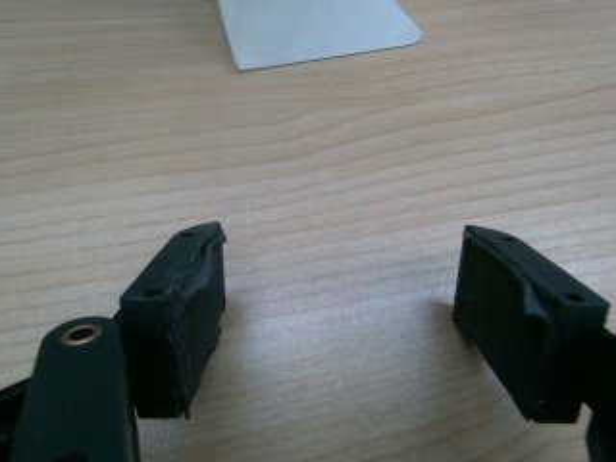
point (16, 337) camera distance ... 102 millimetres.
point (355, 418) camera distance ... 93 millimetres.
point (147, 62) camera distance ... 171 millimetres.
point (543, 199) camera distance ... 132 millimetres.
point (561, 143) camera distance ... 147 millimetres.
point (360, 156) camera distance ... 141 millimetres.
